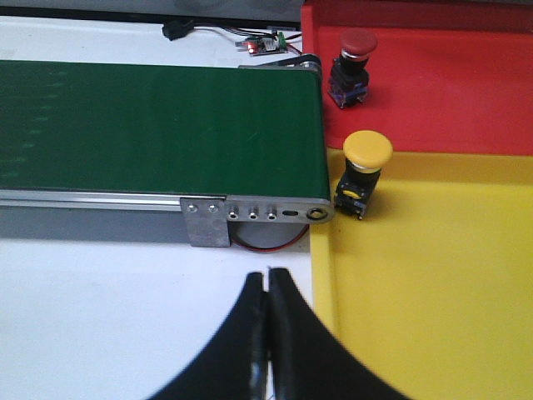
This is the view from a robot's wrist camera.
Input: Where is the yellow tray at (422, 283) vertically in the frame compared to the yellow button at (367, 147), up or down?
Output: Down.
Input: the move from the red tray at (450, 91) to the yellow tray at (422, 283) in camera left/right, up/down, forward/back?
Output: 8.4 centimetres left, 18.8 centimetres down, 13.7 centimetres back.
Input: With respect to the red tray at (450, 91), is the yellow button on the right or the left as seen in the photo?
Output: Left.
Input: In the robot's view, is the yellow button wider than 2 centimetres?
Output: Yes.
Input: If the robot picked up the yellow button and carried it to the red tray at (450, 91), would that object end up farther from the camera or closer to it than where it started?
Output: Farther.
